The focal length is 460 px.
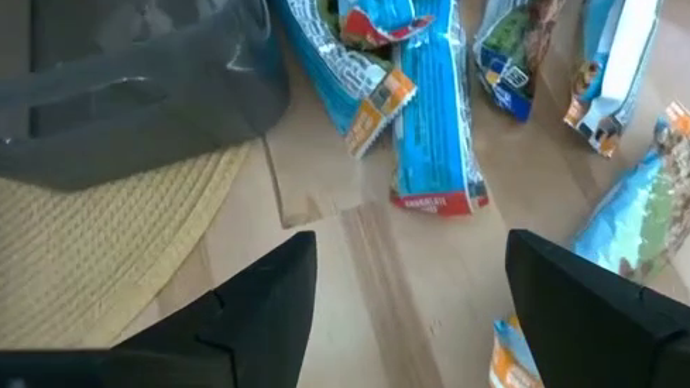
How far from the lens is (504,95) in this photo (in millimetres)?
193

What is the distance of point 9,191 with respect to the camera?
217 millimetres

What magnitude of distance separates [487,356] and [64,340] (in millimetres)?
166

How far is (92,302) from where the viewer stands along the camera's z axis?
196 mm

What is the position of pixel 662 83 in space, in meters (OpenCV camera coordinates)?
(0.144, -0.050, 0.195)

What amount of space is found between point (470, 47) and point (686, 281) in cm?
13.4

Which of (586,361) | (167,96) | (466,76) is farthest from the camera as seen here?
(466,76)

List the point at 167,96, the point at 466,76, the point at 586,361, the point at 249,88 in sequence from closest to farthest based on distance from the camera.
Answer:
the point at 586,361 → the point at 167,96 → the point at 249,88 → the point at 466,76

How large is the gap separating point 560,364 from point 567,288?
0.59 inches

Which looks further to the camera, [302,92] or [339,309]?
[302,92]

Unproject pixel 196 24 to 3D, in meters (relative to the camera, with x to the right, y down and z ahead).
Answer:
(-0.042, -0.048, 0.131)

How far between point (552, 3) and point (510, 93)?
0.041 metres

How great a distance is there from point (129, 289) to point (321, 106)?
11.2 centimetres

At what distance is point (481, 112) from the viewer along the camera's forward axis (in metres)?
0.202

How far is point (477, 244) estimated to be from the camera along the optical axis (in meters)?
0.183

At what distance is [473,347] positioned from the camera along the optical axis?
0.561 ft

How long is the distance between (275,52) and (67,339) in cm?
14.2

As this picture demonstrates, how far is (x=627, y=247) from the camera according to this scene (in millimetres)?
150

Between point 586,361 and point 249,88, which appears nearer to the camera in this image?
point 586,361

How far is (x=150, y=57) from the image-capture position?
5.32 inches

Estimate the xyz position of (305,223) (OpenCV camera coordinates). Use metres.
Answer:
(-0.016, 0.012, 0.196)

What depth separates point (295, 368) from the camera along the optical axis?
89mm
